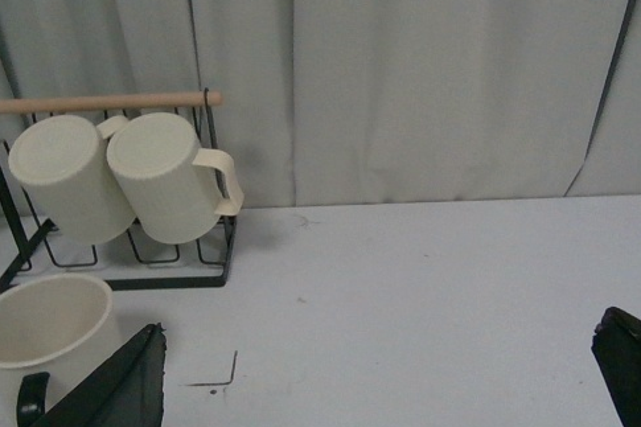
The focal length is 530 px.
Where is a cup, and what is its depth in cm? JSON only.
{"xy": [163, 169], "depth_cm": 41.9}
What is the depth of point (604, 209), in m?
0.627
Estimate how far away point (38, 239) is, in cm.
56.2
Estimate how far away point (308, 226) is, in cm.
61.2
